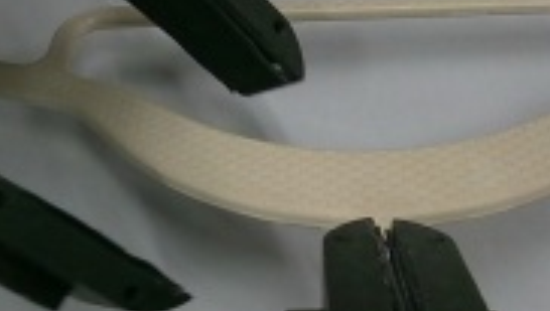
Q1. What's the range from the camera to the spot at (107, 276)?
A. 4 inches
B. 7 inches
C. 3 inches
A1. A.

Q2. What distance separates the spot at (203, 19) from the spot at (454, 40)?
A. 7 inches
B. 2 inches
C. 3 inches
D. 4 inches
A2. C.

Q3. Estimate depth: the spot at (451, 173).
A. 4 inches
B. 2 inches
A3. A.

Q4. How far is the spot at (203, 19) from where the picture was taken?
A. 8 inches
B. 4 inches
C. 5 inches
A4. C.

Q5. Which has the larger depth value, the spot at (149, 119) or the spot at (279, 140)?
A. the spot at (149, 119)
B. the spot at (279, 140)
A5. B.

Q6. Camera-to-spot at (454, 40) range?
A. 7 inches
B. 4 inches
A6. A.

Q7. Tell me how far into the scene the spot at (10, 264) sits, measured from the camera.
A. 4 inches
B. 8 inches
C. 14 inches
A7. A.

